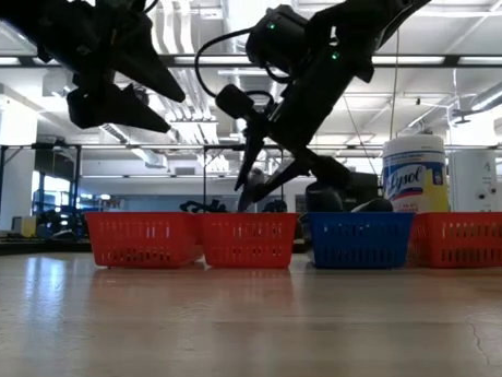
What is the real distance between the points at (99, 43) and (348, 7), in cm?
27.0
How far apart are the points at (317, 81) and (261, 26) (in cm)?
9.8
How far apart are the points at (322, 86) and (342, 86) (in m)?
0.027
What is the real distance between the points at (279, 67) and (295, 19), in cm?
6.3
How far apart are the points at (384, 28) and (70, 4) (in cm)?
33.9
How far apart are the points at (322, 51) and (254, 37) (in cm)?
8.5
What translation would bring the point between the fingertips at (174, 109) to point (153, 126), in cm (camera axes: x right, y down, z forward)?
-2.7, 1.4, 1.8
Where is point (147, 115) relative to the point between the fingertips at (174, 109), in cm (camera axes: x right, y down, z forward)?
-3.3, 0.2, 1.8
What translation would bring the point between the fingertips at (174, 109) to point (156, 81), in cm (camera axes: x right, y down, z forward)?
-0.9, -1.8, -3.8
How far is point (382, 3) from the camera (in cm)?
40.9
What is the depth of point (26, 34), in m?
0.355
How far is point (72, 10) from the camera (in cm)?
34.8
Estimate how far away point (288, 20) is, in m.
0.436
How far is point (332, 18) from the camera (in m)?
0.404
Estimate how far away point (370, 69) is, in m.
0.411
